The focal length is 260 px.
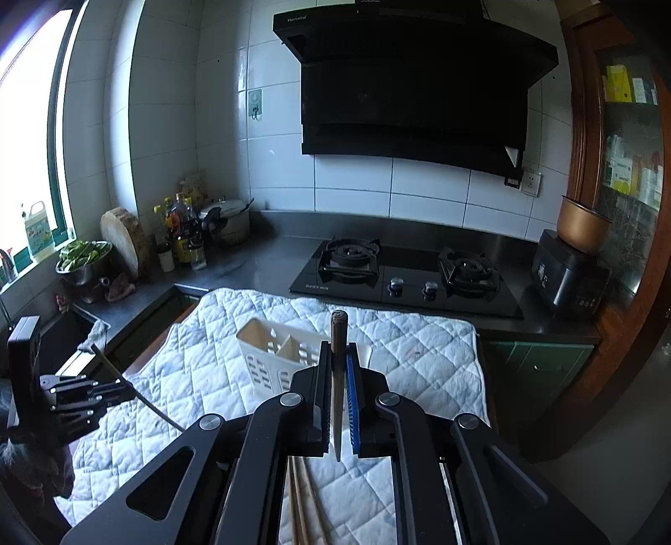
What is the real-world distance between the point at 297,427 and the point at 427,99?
1.005 meters

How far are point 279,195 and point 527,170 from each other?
3.660ft

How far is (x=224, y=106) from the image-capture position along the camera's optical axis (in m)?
0.931

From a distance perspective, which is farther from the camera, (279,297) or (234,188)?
(234,188)

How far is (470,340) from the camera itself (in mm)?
536

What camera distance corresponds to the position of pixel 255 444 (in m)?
0.059

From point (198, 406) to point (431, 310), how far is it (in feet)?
2.051

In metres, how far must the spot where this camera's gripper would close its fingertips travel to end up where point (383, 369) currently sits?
0.387

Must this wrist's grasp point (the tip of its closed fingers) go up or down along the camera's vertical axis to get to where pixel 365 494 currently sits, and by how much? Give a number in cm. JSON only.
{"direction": "down", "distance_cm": 25.5}

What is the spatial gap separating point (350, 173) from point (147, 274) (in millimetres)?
941

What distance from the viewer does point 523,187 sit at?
2.698 feet

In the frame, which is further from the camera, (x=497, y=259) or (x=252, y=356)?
(x=497, y=259)

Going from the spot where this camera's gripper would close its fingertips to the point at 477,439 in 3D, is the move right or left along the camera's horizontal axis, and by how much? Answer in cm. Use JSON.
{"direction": "right", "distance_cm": 4.0}

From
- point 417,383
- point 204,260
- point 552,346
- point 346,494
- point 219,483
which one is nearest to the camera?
point 219,483

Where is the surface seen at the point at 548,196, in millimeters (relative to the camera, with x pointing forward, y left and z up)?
(799, -946, 395)

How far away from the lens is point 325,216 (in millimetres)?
1098

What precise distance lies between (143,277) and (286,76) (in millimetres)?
1028

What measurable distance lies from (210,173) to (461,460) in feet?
4.611

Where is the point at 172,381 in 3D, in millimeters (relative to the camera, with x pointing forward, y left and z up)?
(427, 332, -196)

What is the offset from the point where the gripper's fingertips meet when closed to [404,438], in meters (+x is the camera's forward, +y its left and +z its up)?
(-0.067, -0.019, -0.007)

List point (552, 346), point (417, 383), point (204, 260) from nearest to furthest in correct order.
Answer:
point (417, 383)
point (552, 346)
point (204, 260)

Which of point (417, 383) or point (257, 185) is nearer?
point (417, 383)

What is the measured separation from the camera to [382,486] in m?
0.280

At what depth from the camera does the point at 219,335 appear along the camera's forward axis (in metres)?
0.558

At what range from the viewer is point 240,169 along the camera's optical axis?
42.87 inches

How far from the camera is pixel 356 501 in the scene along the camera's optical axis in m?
0.262

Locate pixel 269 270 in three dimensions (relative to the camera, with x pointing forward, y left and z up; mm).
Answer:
(885, 229, 52)
